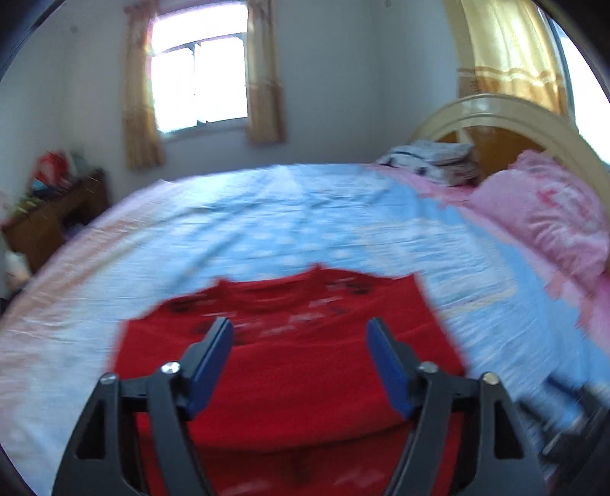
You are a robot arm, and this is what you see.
The point at <436, 327> — depth? Answer: 22.6 centimetres
Distance of the point at <371, 222> from the lens? Answer: 53.0 centimetres
Guess how far the point at <207, 227> is from the lens. Answer: 54.5 centimetres
The point at <461, 240> or the point at <379, 197>: which one is nearer the camera? Answer: The point at <461, 240>
Give the depth of the point at <261, 135> relative to the camera. Answer: 177.7 centimetres
If I'm looking through this camera, how far away is the point at <345, 115>? Answer: 184.1 centimetres
